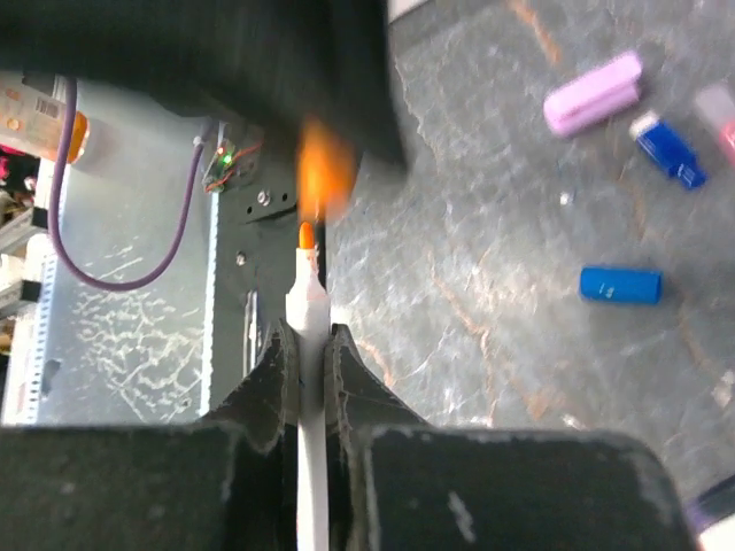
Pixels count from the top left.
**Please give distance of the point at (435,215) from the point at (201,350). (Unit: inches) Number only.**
9.1

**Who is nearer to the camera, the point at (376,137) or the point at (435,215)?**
point at (376,137)

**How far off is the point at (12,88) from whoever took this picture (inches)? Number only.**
22.3

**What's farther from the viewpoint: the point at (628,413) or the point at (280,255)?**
point at (280,255)

